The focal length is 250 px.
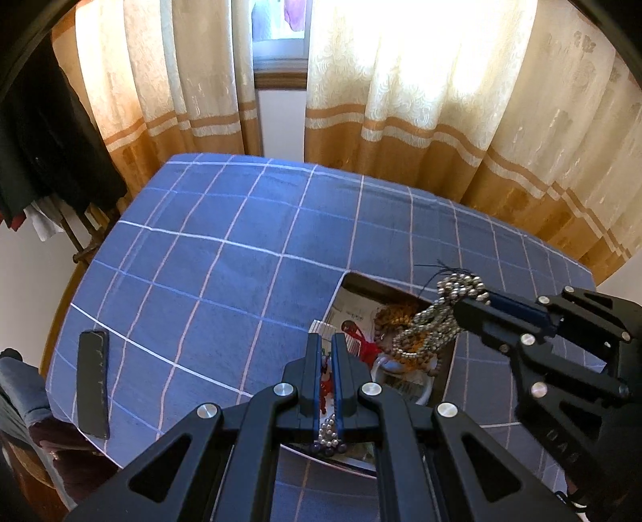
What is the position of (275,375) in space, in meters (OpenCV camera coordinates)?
(-0.053, 0.110, 0.256)

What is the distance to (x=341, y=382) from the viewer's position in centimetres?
8.1

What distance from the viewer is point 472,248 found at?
368mm

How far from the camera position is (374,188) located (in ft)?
1.339

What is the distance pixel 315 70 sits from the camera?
1.538ft

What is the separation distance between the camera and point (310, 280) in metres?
0.318

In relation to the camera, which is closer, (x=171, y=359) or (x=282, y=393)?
(x=282, y=393)

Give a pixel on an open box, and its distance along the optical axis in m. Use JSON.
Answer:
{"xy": [442, 376], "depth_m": 0.230}

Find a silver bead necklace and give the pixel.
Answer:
(435, 321)

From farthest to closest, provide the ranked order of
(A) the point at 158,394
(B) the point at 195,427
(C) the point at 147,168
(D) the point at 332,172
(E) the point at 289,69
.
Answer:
(C) the point at 147,168, (E) the point at 289,69, (D) the point at 332,172, (A) the point at 158,394, (B) the point at 195,427

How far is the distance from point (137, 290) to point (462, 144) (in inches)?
34.94

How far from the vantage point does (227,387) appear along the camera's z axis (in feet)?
0.796

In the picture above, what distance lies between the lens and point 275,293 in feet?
1.002

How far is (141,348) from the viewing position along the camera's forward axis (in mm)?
248

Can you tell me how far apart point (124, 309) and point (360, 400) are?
359mm

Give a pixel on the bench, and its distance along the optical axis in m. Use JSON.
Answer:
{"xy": [225, 249], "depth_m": 0.332}

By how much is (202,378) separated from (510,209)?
3.230ft

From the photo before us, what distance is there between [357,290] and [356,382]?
22.9cm

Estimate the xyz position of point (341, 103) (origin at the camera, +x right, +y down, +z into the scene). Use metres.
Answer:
(0.052, -0.506, 0.592)

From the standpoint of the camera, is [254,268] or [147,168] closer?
[254,268]
